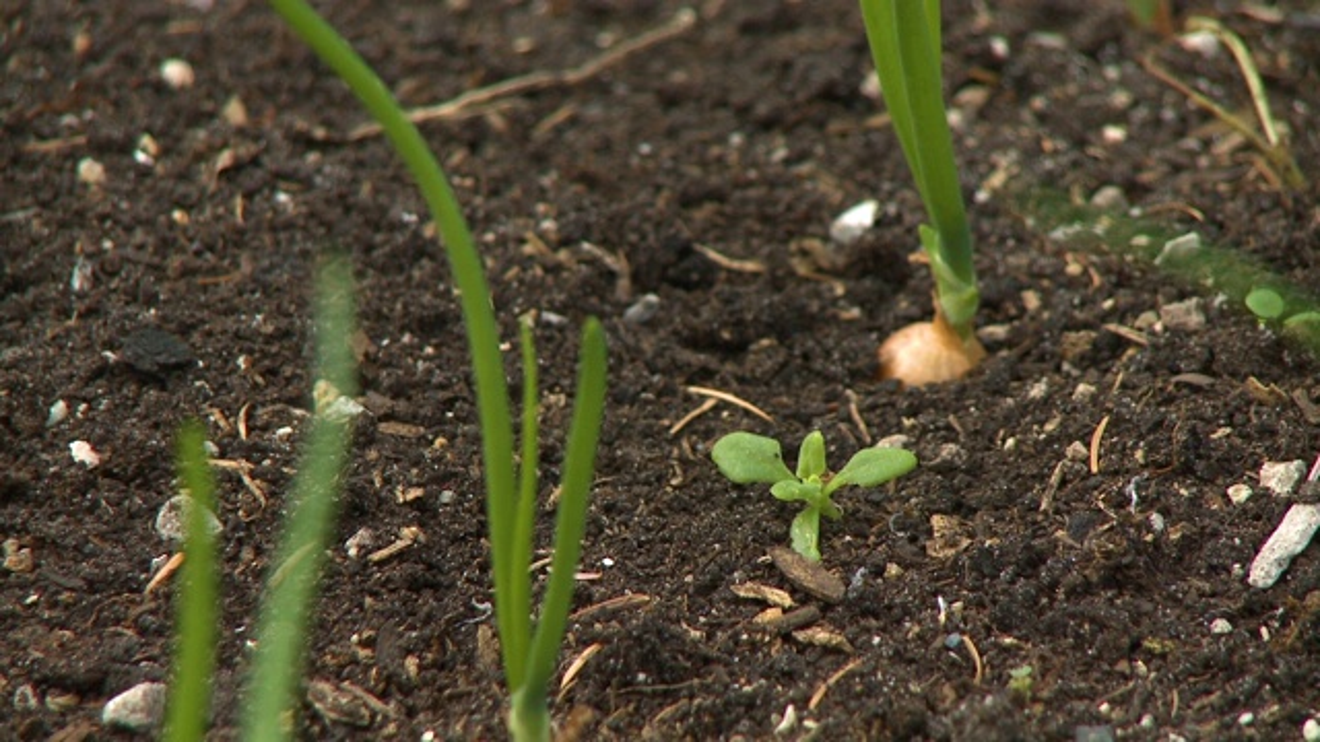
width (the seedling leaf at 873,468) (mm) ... 6
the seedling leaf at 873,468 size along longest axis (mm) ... 15
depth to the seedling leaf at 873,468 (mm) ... 353
